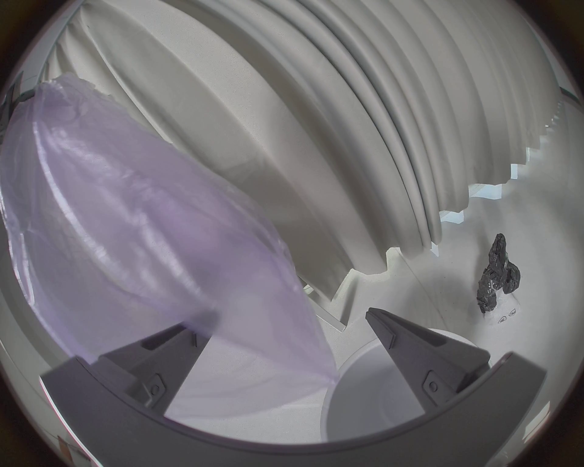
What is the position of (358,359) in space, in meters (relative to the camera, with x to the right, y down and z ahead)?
(0.095, 0.180, 0.178)

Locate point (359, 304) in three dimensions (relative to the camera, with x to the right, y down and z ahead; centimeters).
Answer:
(22.2, 23.4, 47.2)

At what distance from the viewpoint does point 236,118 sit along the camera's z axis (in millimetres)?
318

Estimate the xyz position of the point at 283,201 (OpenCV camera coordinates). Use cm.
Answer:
(-2.1, -8.6, 40.7)

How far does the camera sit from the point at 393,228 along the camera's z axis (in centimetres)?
40.8

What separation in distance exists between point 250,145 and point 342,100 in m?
0.229

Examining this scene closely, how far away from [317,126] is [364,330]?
55.6 cm

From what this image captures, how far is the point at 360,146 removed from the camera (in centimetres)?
27.6

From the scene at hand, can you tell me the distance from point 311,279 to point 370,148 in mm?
387

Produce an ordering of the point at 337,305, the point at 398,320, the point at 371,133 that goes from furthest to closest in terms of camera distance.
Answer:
the point at 337,305
the point at 371,133
the point at 398,320

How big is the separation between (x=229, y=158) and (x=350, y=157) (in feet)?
0.950

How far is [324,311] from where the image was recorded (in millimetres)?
402

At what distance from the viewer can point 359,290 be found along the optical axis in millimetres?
508

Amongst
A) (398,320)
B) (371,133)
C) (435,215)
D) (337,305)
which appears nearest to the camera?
(398,320)

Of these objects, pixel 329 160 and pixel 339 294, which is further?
pixel 339 294

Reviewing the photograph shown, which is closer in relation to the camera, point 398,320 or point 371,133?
point 398,320

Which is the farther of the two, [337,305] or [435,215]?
[337,305]

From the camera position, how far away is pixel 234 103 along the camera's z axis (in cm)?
28.3

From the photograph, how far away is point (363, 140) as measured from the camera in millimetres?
263

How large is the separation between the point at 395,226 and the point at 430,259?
0.189 meters

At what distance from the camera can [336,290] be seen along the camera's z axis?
540mm

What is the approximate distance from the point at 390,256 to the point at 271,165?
50.2 centimetres

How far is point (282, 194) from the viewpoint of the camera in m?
0.402
